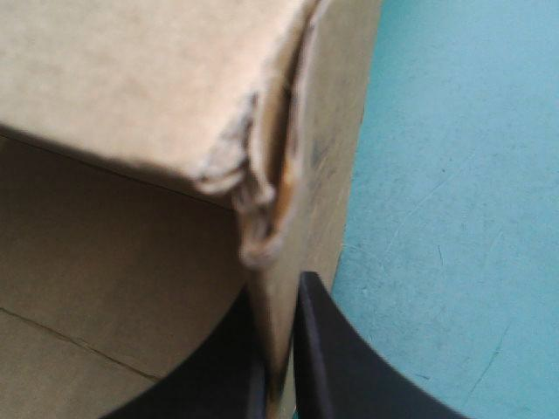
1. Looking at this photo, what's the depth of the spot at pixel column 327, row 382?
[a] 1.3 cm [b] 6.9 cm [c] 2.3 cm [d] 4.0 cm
b
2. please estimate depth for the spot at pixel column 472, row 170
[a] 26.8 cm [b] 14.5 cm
a
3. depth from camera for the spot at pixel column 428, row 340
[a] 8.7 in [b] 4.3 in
a
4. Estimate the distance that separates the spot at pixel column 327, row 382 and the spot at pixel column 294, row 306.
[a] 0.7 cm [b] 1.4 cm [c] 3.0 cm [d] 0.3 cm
c
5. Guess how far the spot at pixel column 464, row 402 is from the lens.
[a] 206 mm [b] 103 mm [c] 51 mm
a
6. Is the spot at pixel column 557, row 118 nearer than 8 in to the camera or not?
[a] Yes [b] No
b
